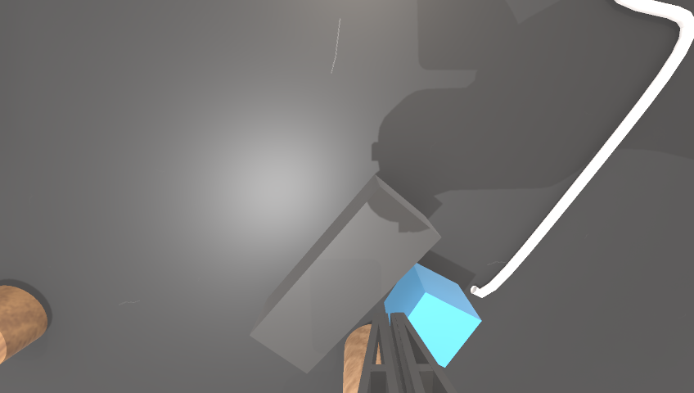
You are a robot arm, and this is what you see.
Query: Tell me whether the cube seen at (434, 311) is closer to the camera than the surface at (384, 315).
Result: no
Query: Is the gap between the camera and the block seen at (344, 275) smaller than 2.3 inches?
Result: no
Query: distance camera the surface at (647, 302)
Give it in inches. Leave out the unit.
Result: 7
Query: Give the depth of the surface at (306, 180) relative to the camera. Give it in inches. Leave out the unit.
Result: 6
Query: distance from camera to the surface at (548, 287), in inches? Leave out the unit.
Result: 7
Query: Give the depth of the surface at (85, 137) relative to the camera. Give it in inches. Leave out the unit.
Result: 6
